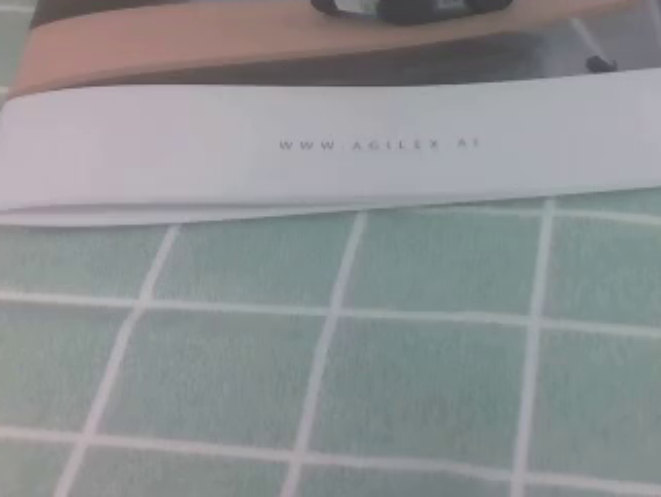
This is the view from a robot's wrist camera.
* **distant one of the surface at column 145, row 425, the surface at column 441, row 93:** The surface at column 441, row 93.
* **depth of the surface at column 540, row 229:** 30.6 cm.
* **camera range to the surface at column 268, row 399:** 28.1 cm.
